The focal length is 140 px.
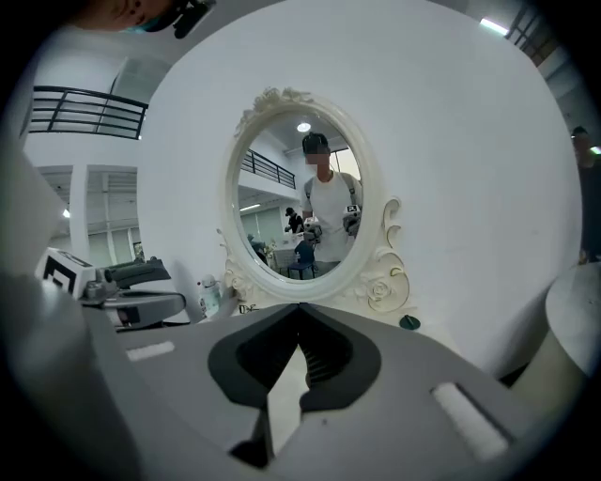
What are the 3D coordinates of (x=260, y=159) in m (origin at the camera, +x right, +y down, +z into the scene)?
(-0.142, -0.280, 0.462)

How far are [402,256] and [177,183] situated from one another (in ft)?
3.513

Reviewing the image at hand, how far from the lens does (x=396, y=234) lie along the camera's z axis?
0.313 meters

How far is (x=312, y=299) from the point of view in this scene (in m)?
0.416

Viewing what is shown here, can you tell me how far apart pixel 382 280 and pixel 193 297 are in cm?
105.5

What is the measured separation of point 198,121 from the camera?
499 mm

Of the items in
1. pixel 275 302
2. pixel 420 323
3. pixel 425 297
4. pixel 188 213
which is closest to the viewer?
pixel 420 323

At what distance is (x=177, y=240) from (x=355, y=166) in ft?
3.252

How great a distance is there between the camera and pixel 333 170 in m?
0.377

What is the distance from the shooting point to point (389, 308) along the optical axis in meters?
0.338

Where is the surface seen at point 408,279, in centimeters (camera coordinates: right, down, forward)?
(30.7, 11.9, 33.6)

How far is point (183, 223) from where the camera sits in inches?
25.59

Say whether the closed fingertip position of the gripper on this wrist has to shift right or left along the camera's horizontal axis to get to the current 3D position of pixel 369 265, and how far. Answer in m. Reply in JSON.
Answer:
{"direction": "right", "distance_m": 0.189}

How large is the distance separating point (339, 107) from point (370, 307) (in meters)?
0.568

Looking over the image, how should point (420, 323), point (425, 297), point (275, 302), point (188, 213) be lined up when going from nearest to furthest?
point (420, 323)
point (425, 297)
point (275, 302)
point (188, 213)

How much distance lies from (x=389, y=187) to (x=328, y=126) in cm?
25.0

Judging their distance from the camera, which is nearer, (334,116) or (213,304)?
(334,116)

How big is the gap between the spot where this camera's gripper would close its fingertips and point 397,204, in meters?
0.334

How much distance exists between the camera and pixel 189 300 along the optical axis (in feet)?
2.666

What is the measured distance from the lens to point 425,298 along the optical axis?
324mm

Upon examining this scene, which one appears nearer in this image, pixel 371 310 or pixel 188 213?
pixel 371 310

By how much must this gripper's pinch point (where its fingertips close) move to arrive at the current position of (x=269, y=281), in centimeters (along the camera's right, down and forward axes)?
(-9.9, 10.1, 37.1)

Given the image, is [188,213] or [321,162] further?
[188,213]

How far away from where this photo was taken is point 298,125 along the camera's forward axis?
1.275 ft

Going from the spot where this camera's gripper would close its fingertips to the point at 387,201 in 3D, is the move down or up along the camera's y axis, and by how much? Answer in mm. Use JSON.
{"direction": "up", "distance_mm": 138}

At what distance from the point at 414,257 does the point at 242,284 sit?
59.0 centimetres

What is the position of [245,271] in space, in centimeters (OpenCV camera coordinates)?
(-20.4, 12.6, 50.3)
